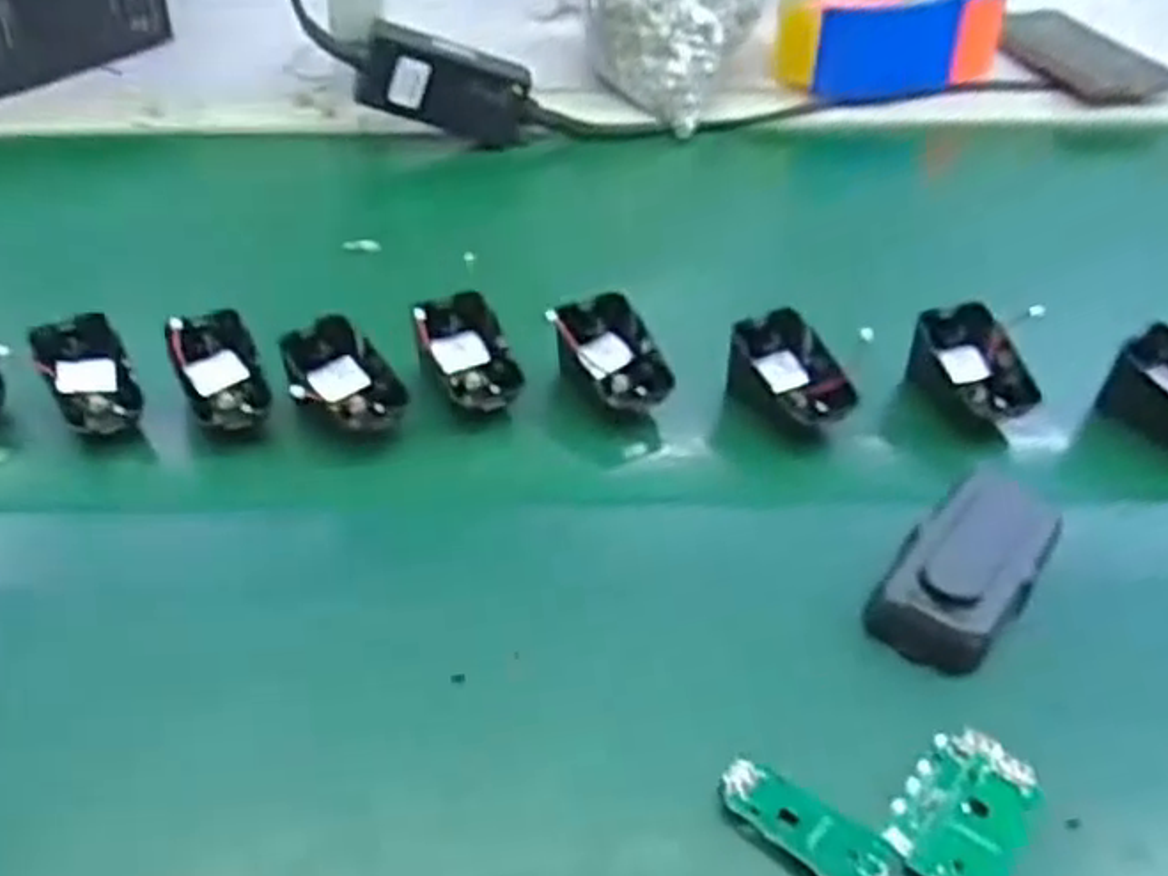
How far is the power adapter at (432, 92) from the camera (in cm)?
76.1
